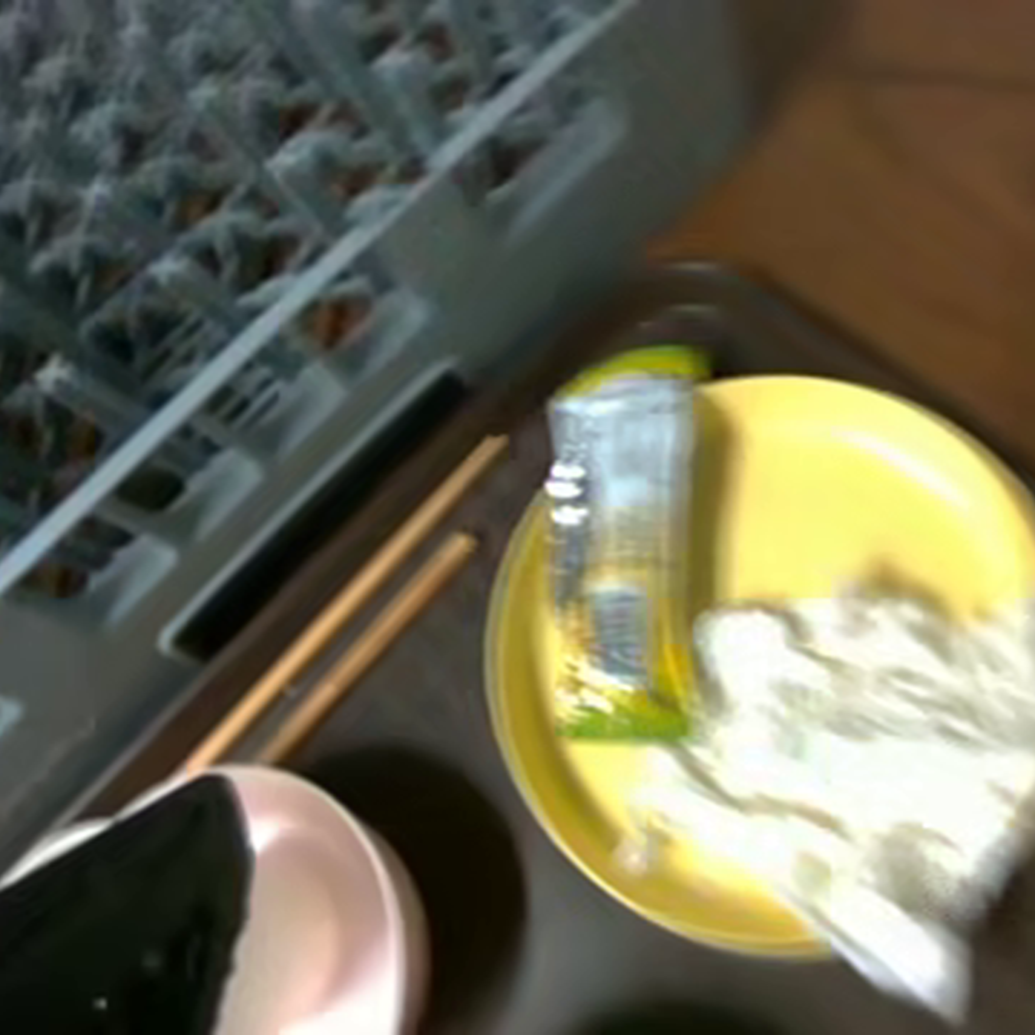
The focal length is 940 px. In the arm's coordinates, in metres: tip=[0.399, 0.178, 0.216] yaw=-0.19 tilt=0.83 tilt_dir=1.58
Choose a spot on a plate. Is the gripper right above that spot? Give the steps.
Plate: at (849, 490)
Going straight down, the gripper lands at: (778, 875)
Error right in the picture ≈ 0.029 m
Error up in the picture ≈ 0.124 m
Picture right, in the arm's axes = (cos(yaw), sin(yaw)) = (cos(-0.19), sin(-0.19)) = (0.982, -0.189)
Picture up, in the arm's axes = (-sin(yaw), cos(yaw)) = (0.189, 0.982)
Move = error right * picture right + error up * picture up = 0.029 * (0.982, -0.189) + 0.124 * (0.189, 0.982) = (0.052, 0.116) m
Goal = tip + move = (0.399, 0.178) + (0.052, 0.116) = (0.451, 0.294) m
Distance to move = sqrt(0.052^2 + 0.116^2) = 0.127 m
Lined up (within 0.02 m)? 0.127 >= 0.02, so no
